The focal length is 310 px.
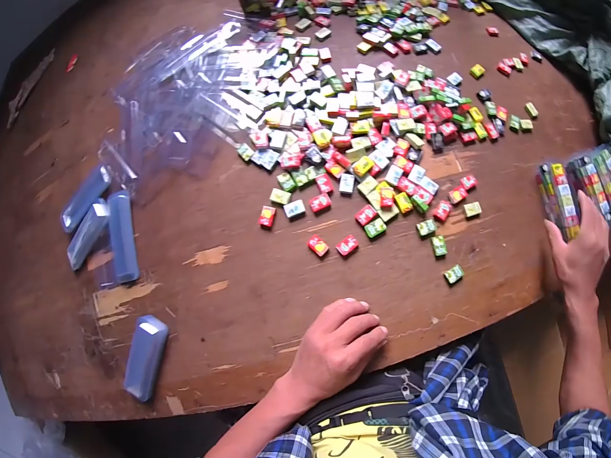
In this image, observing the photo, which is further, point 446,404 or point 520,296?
point 520,296

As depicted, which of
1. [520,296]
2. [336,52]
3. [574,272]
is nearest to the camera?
[574,272]

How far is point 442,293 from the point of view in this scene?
379 mm

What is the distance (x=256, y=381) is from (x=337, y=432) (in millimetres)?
144

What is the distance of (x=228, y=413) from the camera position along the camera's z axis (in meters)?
0.482

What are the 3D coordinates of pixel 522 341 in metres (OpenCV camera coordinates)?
(0.425, 0.227, 0.466)

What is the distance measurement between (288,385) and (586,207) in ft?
1.507

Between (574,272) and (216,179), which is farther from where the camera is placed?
(216,179)

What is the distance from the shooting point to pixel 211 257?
41.5 cm

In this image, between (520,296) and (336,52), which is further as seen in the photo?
(336,52)

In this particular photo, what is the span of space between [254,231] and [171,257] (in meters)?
0.135

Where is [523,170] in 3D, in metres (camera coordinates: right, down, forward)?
(0.340, -0.098, 0.387)

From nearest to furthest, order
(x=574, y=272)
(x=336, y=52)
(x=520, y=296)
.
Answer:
(x=574, y=272) → (x=520, y=296) → (x=336, y=52)

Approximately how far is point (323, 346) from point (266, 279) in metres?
0.126

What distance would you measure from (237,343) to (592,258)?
0.495 meters

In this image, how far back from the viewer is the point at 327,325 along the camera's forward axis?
342 millimetres

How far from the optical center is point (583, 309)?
0.259 m

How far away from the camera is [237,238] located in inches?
16.35

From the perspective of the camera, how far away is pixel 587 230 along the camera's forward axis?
0.876 feet

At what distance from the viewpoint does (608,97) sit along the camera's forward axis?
0.990ft

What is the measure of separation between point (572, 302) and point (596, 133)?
0.382m

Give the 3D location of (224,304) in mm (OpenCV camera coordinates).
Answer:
(-115, 102, 404)

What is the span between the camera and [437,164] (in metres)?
0.402
